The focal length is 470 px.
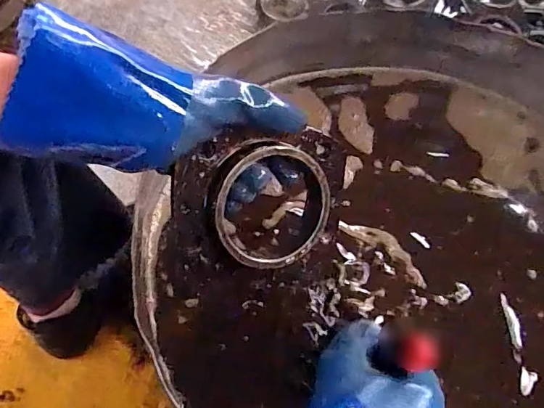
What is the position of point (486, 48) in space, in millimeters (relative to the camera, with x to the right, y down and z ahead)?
(246, -178, 538)

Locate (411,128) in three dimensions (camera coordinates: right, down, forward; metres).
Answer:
(0.165, -0.089, 0.555)

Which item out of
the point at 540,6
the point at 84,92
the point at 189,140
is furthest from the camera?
the point at 540,6

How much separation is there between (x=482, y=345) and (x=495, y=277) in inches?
2.82

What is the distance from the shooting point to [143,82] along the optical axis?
0.955 ft

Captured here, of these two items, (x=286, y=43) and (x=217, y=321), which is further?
(x=286, y=43)

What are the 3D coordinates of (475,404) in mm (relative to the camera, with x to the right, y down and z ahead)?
(184, 180, 424)

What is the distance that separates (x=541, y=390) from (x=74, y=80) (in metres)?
0.46

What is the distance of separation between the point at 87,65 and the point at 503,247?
1.412 ft

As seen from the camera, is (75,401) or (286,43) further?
(75,401)

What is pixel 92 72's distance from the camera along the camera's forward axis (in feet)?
0.91

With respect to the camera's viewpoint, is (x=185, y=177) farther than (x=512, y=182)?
No

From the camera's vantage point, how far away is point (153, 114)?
0.30 m

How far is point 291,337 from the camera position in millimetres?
433

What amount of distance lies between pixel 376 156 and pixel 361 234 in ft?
0.33

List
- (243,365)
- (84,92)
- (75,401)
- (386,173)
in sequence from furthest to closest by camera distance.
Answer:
(75,401) > (386,173) > (243,365) > (84,92)

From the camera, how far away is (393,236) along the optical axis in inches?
19.24

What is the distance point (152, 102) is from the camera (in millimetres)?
299

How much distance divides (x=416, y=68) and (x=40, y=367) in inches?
25.78

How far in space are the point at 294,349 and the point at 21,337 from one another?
482mm

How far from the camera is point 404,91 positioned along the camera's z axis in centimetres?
58.2

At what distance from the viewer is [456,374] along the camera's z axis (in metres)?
0.43

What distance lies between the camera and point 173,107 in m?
0.31
